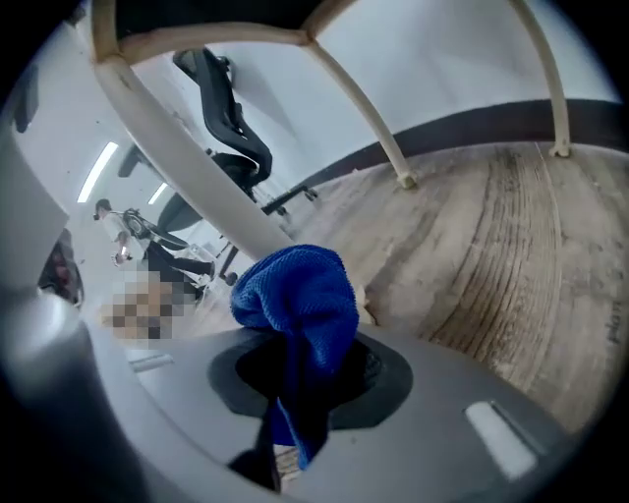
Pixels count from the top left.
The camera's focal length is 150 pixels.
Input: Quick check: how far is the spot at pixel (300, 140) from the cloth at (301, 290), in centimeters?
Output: 90.1
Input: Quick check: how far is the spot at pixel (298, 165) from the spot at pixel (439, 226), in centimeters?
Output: 101.5
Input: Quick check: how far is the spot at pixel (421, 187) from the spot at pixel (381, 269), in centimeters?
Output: 21.3
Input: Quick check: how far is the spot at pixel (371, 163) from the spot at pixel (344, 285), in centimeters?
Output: 60.8
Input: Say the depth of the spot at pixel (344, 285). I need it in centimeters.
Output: 8.3
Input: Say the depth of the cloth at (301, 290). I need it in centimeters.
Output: 8.0
